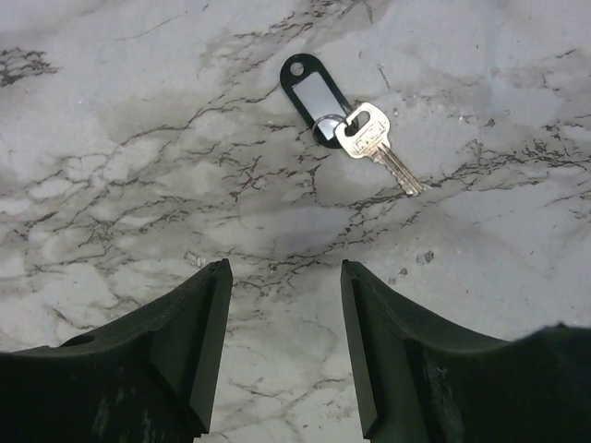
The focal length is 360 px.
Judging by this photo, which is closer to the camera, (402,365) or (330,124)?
(402,365)

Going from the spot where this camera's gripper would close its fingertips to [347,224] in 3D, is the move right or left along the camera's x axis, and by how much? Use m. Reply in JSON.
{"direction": "right", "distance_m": 0.031}

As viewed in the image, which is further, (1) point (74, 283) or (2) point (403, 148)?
(1) point (74, 283)

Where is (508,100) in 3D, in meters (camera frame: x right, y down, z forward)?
(0.099, -0.058, 0.169)

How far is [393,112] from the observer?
0.173m

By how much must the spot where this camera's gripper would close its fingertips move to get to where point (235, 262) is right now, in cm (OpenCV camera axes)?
(-2.8, 0.1, 4.7)

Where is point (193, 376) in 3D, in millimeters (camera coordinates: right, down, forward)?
(-29, 41, 98)

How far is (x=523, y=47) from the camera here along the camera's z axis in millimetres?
163

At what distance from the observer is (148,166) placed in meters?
0.186

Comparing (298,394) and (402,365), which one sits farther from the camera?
(298,394)

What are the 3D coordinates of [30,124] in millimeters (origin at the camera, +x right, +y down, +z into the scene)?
(-138, -51, 183)

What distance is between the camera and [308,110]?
0.173m

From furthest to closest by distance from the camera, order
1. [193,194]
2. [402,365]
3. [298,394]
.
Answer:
[298,394]
[193,194]
[402,365]

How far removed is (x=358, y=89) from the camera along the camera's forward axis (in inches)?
6.74

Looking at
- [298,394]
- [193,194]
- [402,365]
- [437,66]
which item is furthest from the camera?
[298,394]

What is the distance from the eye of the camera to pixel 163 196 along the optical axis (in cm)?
18.9

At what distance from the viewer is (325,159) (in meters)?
0.180

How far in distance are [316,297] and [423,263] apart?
6.0 cm

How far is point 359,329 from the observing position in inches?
4.22

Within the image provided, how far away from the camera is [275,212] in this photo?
0.616 feet

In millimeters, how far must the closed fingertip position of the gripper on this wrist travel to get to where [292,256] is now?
44

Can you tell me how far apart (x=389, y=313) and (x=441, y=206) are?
0.365ft

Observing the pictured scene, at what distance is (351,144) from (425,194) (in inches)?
1.78

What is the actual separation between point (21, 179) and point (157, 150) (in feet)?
0.255

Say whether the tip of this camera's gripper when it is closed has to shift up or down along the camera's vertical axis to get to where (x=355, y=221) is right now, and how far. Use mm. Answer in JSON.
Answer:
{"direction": "up", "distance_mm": 21}

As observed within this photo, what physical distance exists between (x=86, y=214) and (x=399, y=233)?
16.7 centimetres

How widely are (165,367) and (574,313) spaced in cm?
21.2
